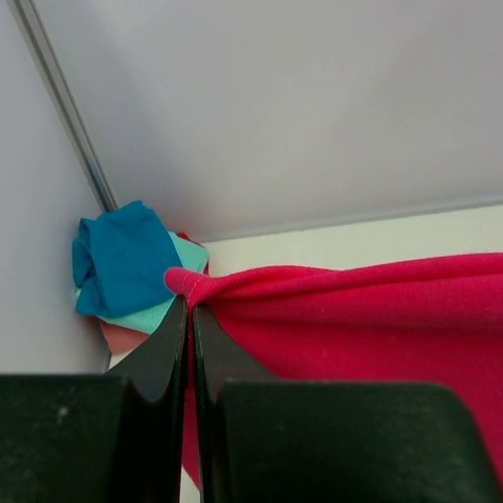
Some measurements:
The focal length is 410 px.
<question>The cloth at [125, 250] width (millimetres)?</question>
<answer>Just about 178 millimetres.</answer>
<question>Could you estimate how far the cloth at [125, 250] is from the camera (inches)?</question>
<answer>Maybe 28.1 inches.</answer>
